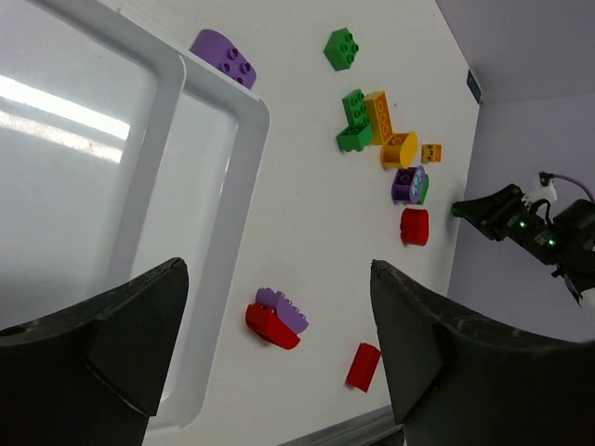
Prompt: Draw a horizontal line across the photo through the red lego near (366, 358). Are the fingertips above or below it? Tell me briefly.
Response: In the photo, the fingertips are above the red lego near (366, 358).

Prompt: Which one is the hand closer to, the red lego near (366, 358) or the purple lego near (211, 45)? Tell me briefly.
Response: Should be the purple lego.

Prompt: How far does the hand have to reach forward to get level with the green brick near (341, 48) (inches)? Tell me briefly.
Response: Close to 13.0 inches.

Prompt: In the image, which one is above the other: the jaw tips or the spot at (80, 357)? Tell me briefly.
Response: The jaw tips appear above the spot at (80, 357) in the image.

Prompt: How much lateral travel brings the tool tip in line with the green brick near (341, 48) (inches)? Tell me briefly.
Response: 2.4 inches right, more or less.

